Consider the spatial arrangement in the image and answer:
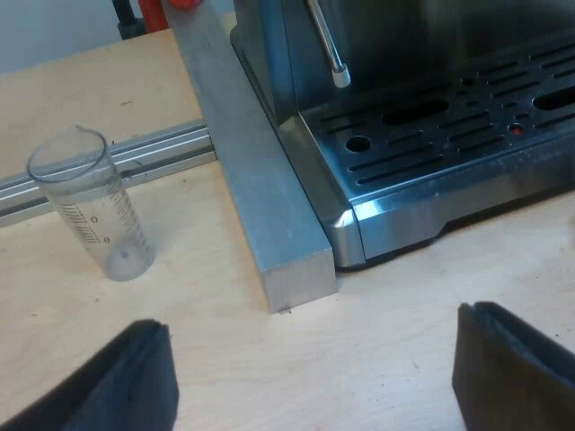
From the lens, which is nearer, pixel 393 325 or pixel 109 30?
pixel 393 325

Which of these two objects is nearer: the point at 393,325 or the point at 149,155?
the point at 393,325

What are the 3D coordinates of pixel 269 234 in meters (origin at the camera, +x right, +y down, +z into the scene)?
(-0.017, 0.004, 0.374)

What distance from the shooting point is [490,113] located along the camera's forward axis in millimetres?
416

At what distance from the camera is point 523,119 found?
1.336ft

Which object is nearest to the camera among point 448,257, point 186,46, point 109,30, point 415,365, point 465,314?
point 465,314

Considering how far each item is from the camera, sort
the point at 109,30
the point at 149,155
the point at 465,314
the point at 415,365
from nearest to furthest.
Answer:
the point at 465,314 → the point at 415,365 → the point at 149,155 → the point at 109,30

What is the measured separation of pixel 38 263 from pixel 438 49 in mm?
372

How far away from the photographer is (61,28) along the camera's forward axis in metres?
0.99

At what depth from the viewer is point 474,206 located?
39.3 centimetres

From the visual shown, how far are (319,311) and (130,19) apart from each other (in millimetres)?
574

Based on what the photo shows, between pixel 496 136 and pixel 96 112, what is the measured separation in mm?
407

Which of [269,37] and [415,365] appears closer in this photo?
[415,365]

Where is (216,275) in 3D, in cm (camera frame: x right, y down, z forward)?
(-6.0, 3.5, 41.7)

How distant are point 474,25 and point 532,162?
13.5cm

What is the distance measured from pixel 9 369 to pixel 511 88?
1.402 feet

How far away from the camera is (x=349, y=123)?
432mm

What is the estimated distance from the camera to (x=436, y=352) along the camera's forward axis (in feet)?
1.16

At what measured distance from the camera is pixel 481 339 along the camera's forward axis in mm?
104

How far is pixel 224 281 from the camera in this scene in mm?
411

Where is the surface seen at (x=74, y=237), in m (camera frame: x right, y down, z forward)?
(-0.186, 0.007, 0.463)

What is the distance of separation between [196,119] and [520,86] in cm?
30.5

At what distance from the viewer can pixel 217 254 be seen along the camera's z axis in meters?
0.43
